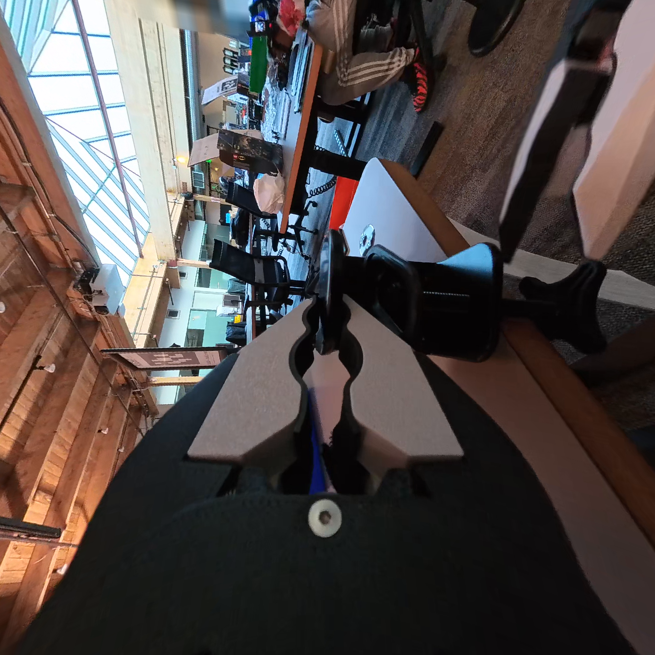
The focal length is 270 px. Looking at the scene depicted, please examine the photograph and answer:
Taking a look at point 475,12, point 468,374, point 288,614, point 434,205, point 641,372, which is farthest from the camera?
point 475,12

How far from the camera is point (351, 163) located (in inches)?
52.80

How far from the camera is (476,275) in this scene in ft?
0.460

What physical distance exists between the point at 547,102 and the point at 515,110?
1.146 meters

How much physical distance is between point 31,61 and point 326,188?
506.5cm

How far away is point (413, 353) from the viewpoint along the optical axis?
0.094 meters

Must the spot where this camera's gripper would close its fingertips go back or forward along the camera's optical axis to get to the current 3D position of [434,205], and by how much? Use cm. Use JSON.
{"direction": "forward", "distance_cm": 8.2}

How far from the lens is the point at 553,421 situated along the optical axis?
118 mm

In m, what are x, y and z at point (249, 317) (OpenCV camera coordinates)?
(-0.721, -0.096, 2.542)

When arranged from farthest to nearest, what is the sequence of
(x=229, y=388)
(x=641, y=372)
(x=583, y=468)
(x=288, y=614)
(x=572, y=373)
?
(x=641, y=372)
(x=572, y=373)
(x=583, y=468)
(x=229, y=388)
(x=288, y=614)

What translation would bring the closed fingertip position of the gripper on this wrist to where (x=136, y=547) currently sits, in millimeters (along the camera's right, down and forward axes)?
(-32, 52, -106)

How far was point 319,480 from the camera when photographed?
0.382 metres

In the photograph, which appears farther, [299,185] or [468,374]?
[299,185]

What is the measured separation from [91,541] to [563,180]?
244 millimetres

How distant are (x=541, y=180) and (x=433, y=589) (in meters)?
0.202

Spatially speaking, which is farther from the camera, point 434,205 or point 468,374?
point 434,205

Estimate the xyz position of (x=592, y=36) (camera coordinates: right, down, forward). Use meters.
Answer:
(0.126, -0.139, 0.131)

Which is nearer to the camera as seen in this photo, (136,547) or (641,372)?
(136,547)

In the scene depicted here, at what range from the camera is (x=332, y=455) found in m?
0.315

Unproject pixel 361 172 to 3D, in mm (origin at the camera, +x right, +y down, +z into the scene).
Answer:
(168, -776, 1375)

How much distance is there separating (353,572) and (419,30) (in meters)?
1.897

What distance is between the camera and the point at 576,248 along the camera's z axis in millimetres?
761

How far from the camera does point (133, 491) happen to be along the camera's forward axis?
5.7 centimetres

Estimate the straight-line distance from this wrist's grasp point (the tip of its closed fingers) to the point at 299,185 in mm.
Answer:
1442

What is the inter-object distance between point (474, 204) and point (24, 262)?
518.8 cm

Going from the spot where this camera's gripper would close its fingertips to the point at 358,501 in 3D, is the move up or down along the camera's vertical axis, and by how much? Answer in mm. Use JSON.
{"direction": "down", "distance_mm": 48}

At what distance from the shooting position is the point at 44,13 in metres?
3.825
